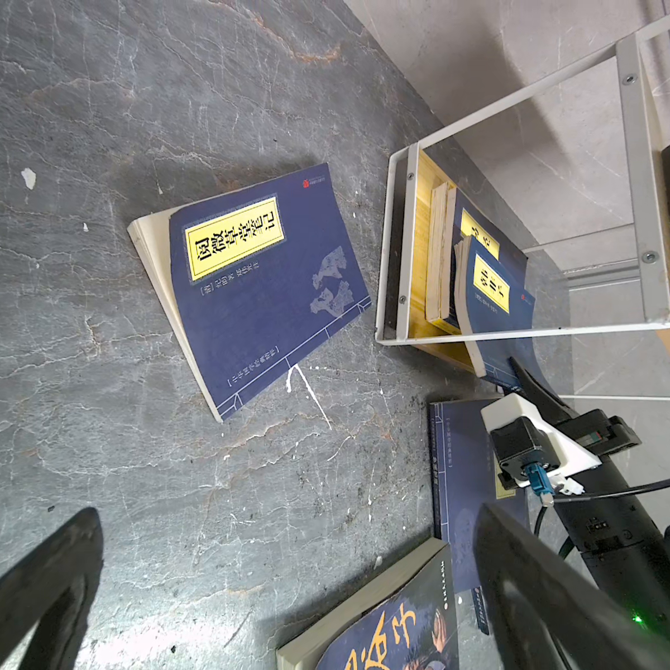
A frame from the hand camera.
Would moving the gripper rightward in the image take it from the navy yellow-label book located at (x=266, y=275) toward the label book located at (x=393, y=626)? yes
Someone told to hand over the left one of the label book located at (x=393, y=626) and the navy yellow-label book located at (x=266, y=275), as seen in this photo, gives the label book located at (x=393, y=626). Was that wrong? yes
